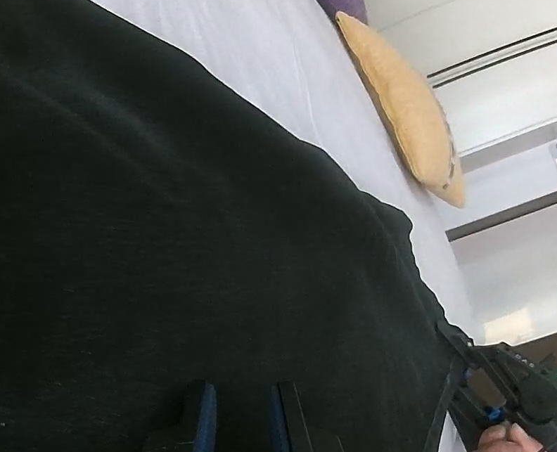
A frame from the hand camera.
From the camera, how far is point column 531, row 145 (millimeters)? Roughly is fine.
~2612 mm

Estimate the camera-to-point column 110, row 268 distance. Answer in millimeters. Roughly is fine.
~111 mm

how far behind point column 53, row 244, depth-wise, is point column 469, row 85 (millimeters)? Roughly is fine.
~2473 mm

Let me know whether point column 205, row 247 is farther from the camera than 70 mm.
yep

